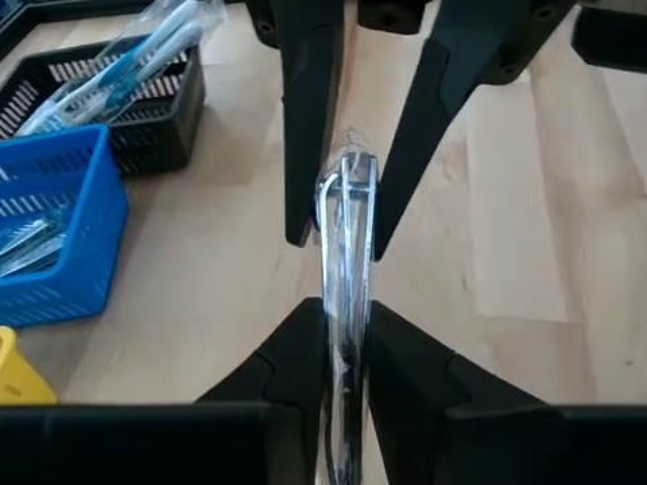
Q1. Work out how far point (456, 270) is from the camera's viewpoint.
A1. 23.3 cm

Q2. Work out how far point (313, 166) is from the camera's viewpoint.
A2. 10.4 cm

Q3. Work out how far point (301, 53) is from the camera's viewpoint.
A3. 10.4 cm

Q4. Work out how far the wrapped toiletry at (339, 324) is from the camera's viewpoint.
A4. 9.5 cm

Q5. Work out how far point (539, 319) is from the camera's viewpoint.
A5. 21.1 cm

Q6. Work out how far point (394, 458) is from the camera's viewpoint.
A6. 7.8 cm

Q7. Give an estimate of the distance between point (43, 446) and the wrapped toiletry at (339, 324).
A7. 6.7 cm

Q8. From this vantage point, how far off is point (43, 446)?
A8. 3.4 cm

